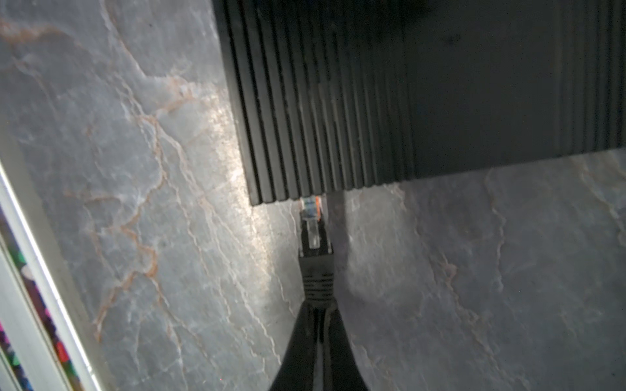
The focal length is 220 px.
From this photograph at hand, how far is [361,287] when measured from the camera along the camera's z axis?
0.323 ft

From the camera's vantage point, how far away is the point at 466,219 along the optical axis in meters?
0.09

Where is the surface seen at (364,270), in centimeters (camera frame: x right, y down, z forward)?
(2.1, 3.4, 9.7)

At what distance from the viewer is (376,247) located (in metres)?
0.10

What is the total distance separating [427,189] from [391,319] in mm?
57

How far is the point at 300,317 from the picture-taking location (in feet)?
0.27

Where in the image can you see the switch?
(372, 101)

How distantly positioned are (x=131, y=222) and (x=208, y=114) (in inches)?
2.33

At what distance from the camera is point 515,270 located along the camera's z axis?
94 mm

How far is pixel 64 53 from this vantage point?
0.300 feet

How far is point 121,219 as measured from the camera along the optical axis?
0.10 metres

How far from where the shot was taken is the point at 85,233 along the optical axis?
0.337 ft

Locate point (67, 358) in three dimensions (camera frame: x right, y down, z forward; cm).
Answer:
(-13.4, 8.6, 11.8)

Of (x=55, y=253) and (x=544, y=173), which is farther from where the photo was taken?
(x=55, y=253)

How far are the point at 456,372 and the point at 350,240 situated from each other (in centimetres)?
7.7

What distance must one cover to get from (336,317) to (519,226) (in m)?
0.08

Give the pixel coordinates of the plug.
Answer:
(313, 237)
